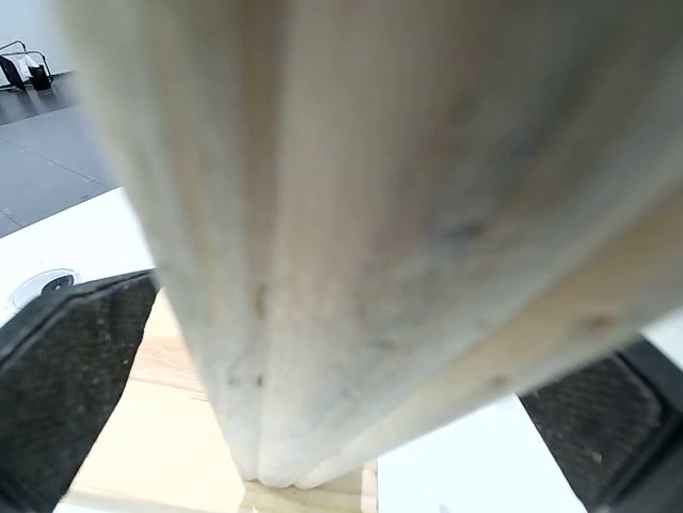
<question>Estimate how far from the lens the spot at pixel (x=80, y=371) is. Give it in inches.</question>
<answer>2.5 inches.</answer>
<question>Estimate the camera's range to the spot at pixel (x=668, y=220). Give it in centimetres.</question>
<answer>6.4 centimetres.</answer>
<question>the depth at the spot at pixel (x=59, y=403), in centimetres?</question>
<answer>5.9 centimetres.</answer>
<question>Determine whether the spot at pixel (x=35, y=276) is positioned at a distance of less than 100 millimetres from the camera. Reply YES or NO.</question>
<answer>NO.</answer>
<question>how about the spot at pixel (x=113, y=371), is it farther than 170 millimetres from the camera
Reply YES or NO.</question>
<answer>NO.</answer>
